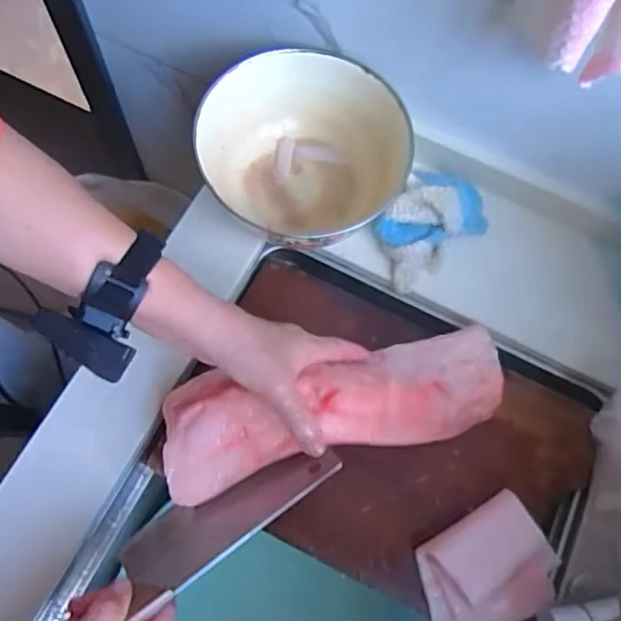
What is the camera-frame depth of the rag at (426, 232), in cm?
60.4
